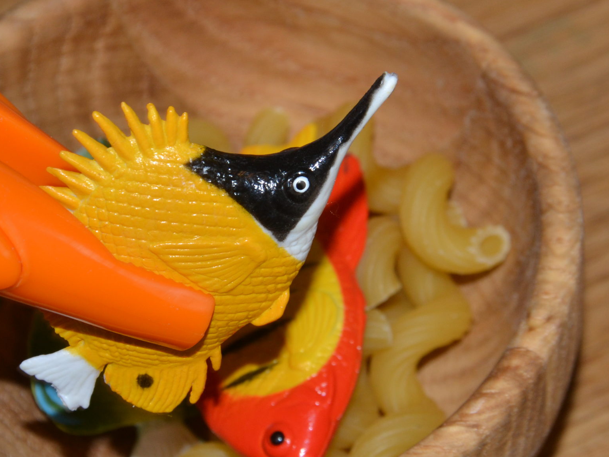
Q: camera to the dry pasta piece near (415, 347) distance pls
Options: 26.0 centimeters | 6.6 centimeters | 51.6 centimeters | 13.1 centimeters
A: 26.0 centimeters
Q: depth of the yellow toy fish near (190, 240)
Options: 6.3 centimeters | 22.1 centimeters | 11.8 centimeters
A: 22.1 centimeters
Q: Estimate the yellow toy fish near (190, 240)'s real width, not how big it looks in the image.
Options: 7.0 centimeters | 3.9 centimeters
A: 3.9 centimeters
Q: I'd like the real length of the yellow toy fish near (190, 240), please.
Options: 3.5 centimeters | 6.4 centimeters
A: 6.4 centimeters
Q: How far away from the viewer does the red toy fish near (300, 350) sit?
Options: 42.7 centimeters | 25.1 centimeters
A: 25.1 centimeters
